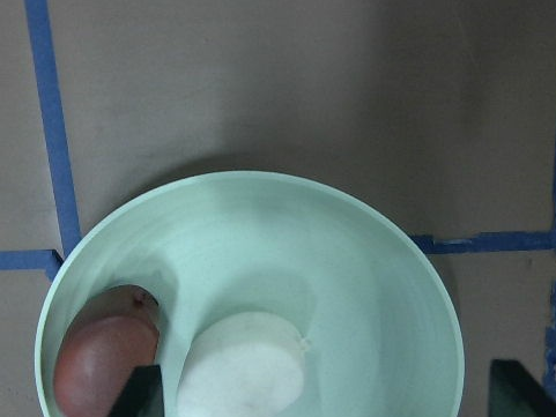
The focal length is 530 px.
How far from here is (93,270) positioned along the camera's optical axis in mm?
253

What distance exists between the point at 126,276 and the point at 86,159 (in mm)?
60

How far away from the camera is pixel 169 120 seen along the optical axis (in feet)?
0.82

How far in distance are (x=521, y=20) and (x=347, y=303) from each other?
155mm

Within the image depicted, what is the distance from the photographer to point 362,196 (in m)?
0.26

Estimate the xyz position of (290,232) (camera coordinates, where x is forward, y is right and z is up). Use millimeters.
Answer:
(258, 6, -12)

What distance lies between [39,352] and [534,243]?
0.792ft

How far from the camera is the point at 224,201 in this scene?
0.25 m

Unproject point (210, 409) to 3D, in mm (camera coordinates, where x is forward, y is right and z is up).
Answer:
(246, -30, -91)

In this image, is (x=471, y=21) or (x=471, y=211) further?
(x=471, y=211)

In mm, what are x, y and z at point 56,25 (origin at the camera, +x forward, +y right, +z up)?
(239, -101, 83)

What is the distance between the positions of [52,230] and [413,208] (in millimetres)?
177

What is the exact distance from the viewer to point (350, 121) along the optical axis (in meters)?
0.25

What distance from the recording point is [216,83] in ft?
0.80

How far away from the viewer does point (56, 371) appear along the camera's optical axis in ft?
0.80

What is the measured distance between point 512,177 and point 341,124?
86 millimetres

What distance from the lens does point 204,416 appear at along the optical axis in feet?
0.81

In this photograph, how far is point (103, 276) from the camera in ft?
0.85

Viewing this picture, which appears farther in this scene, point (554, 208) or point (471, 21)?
point (554, 208)
